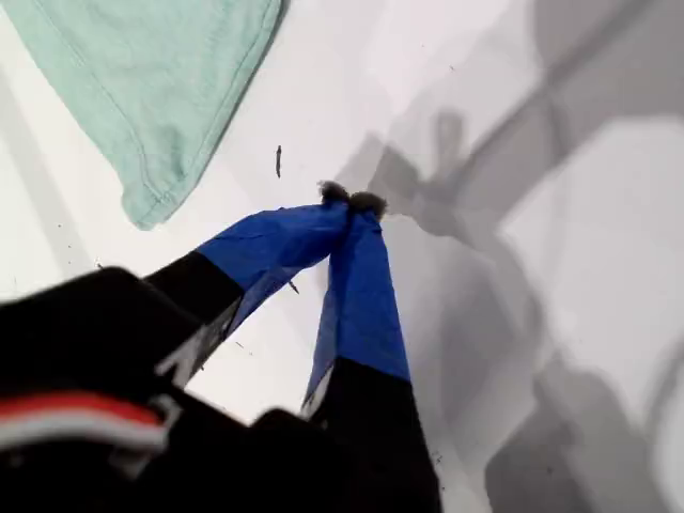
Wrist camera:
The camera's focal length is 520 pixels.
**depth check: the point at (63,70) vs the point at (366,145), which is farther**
the point at (63,70)

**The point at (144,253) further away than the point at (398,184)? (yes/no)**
yes

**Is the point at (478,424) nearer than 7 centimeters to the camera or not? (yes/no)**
no

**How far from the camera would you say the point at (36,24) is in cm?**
29.1 centimeters

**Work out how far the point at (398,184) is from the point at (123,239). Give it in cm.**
17.1 centimeters

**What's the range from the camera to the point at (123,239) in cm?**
28.4 centimeters

